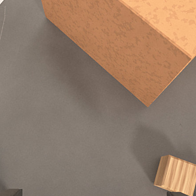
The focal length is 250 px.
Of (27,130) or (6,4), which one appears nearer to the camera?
(27,130)

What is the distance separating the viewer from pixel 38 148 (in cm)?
19.1

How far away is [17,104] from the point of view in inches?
7.91

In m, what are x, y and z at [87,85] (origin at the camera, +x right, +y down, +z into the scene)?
(-0.009, -0.011, 0.209)

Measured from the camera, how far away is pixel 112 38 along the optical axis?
0.530 feet

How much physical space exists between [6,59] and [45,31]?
0.04m

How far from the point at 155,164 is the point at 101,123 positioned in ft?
0.17

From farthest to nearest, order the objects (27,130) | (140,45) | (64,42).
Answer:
1. (64,42)
2. (27,130)
3. (140,45)

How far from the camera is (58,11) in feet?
0.64

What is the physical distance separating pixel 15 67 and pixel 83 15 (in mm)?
80

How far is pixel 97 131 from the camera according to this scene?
0.20 metres

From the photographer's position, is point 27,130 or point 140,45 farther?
point 27,130

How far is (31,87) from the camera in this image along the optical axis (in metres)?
0.21

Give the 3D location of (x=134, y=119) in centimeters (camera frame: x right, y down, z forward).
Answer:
(3.0, 1.8, 20.1)

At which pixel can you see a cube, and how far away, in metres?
(176, 175), 0.169 metres

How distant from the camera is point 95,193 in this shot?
0.18 metres

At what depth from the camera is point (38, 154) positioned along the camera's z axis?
0.19 meters

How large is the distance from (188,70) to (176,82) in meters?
0.02
